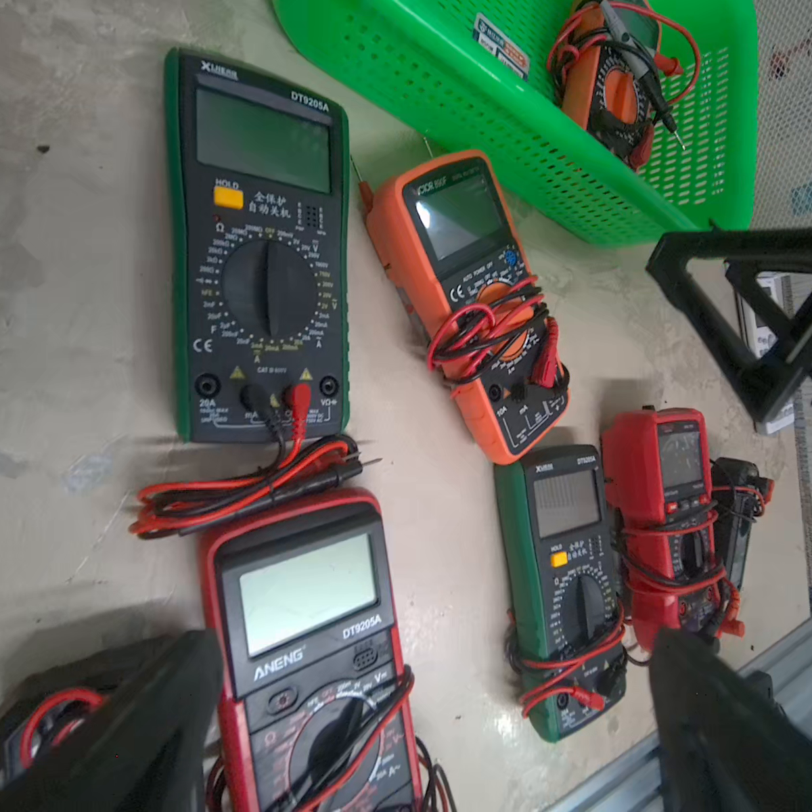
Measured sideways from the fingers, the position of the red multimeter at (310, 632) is six centimetres to the left.
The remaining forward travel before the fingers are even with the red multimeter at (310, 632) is eight centimetres.
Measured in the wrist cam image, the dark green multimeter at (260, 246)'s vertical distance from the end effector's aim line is five centimetres up.
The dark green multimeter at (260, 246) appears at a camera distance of twenty-one centimetres.
